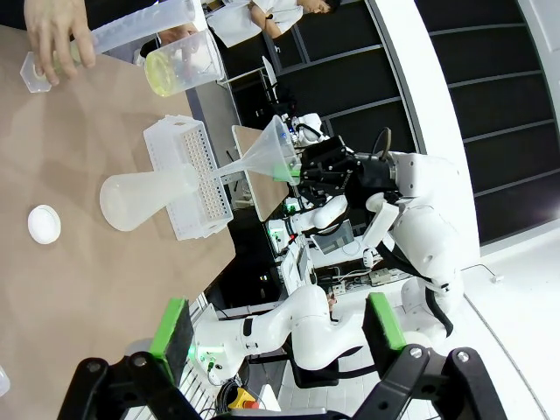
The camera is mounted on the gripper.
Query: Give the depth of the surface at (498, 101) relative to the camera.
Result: The surface at (498, 101) sits about 3.7 m away.
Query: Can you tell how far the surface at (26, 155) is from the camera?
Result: 0.3 m.
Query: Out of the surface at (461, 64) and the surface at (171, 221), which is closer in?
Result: The surface at (171, 221) is closest.
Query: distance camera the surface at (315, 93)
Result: About 4.4 m.
